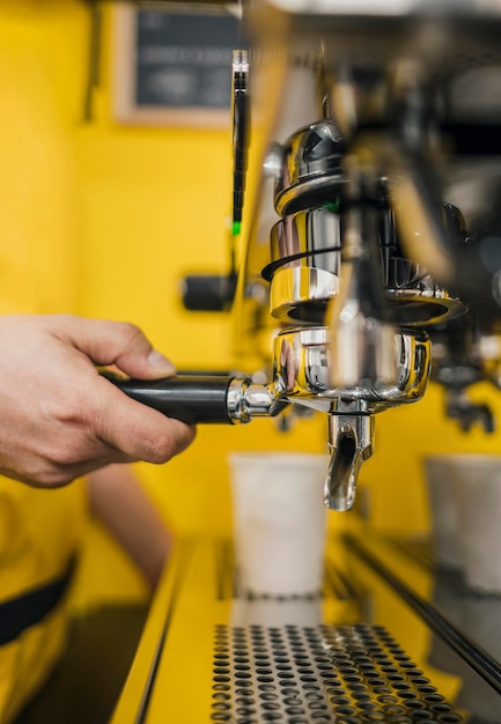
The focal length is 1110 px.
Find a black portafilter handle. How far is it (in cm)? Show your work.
Position in the image: (181, 396)
Edges: (100, 372), (227, 404)
Size in pixels = √((227 - 100)² + (404 - 372)²) = 131 px
Actual size ≈ 6.5 cm
Distance from the camera = focal length · actual size / size in pixels = 1110 · 6.5 / 131 = 55.1 cm
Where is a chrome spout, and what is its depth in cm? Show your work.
Position in the image: (346, 458)
Edges: (336, 509), (354, 415)
Size in pixels = √((354 - 336)² + (509 - 415)²) = 96 px
Actual size ≈ 4.3 cm
Distance from the camera = focal length · actual size / size in pixels = 1110 · 4.3 / 96 = 49.7 cm
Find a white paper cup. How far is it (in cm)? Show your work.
Position in the image: (279, 522)
Edges: (275, 452), (281, 596)
Size in pixels = √((281 - 275)² + (596 - 452)²) = 144 px
Actual size ≈ 8.8 cm
Distance from the camera = focal length · actual size / size in pixels = 1110 · 8.8 / 144 = 67.8 cm
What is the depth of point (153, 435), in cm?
54.5
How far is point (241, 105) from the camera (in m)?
0.468
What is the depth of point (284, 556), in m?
0.679
